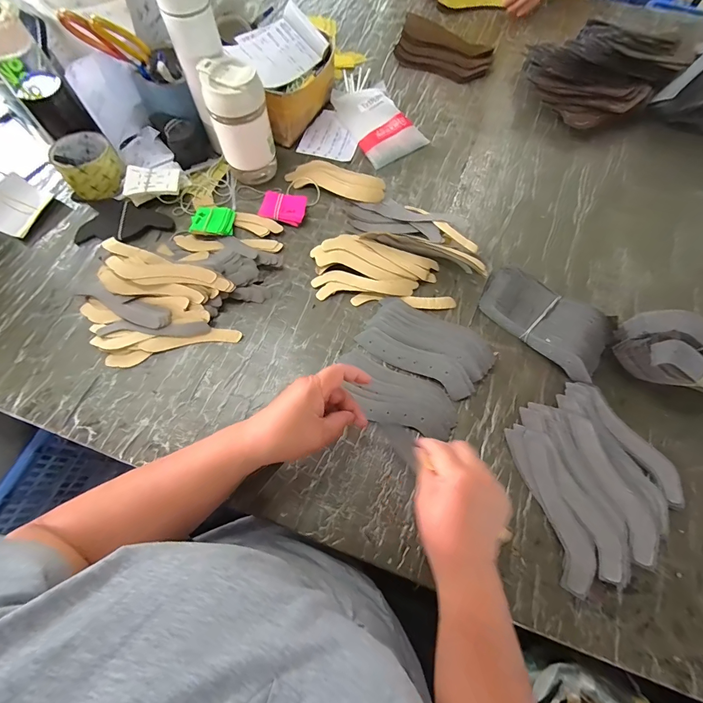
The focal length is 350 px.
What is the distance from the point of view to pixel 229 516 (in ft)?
1.474

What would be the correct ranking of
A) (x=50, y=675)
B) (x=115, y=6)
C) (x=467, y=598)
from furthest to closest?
1. (x=115, y=6)
2. (x=467, y=598)
3. (x=50, y=675)

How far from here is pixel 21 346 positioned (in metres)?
0.481

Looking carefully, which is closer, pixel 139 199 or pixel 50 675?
pixel 50 675

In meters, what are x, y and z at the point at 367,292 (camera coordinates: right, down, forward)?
(0.023, -0.087, 0.517)

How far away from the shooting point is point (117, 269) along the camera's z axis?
0.480 metres

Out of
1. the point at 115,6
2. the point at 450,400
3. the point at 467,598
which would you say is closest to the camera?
the point at 467,598

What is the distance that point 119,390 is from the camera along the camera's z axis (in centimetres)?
45.8

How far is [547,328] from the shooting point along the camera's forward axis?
1.510ft

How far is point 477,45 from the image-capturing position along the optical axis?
0.722m

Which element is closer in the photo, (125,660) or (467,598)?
(125,660)

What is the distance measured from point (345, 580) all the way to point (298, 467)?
130 mm

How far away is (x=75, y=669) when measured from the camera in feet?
0.590

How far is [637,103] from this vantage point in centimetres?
62.8

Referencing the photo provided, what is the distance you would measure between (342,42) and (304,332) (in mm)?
673

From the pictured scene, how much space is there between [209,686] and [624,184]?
817mm

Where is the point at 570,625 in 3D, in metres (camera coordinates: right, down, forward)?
(0.222, 0.278, 0.358)

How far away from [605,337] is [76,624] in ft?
1.902

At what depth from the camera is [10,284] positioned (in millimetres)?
520

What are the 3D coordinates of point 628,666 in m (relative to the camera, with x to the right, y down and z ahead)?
(0.269, 0.306, 0.344)

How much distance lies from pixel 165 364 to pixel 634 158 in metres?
0.842

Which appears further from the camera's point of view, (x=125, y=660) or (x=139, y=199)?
(x=139, y=199)

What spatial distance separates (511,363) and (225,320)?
15.85 inches
